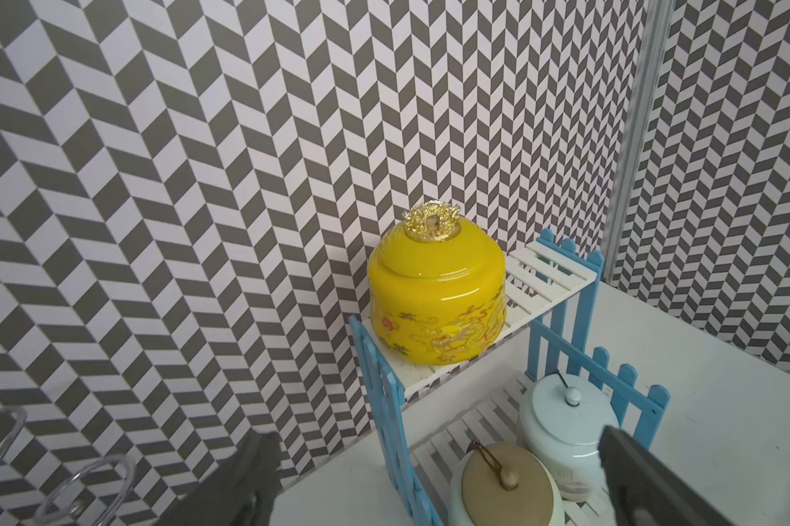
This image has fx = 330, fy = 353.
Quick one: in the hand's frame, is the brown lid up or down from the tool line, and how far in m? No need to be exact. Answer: 0.29 meters down
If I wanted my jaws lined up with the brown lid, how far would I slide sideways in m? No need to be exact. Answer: 0.07 meters right
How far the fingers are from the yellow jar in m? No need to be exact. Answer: roughly 0.18 meters
